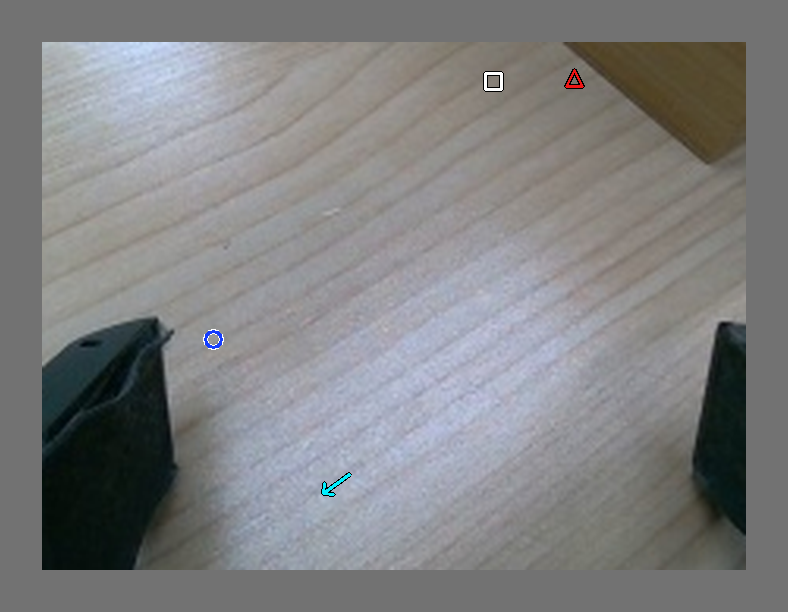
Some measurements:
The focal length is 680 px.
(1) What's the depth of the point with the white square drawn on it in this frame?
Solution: 5.5 inches
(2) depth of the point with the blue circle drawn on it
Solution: 4.3 inches
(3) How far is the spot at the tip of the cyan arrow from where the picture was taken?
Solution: 3.8 inches
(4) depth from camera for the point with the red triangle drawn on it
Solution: 5.6 inches
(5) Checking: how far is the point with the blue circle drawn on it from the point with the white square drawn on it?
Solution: 3.0 inches
